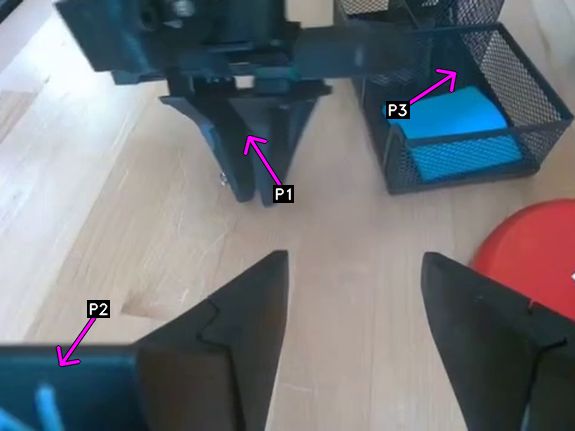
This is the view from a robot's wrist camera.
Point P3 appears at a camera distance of 30.9 centimeters.
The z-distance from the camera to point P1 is 24.2 centimeters.
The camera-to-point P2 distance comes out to 3.8 centimeters.
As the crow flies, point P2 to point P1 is 21.3 centimeters.
